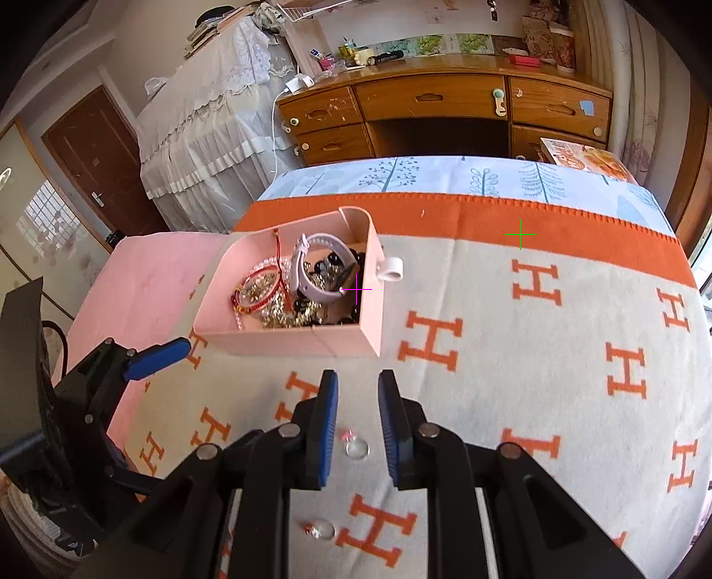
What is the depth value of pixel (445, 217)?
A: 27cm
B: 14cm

A

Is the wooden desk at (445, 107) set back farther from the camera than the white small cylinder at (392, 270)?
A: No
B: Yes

B

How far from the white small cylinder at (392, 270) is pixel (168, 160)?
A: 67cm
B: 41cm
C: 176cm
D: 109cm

C

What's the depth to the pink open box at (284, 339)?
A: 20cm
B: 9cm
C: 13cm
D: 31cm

A

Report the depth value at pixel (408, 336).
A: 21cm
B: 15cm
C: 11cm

A

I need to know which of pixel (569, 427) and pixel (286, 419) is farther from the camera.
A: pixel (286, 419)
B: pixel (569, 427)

A

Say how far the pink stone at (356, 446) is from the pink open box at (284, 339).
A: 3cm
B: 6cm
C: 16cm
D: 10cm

D

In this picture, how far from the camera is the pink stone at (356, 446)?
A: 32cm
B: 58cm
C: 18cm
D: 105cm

C

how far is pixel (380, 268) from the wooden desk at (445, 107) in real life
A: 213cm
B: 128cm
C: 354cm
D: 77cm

D

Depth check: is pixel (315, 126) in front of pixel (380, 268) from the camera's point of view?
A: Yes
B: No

B

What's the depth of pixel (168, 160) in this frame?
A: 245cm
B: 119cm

B

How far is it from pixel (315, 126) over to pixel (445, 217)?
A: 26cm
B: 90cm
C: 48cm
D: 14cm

B

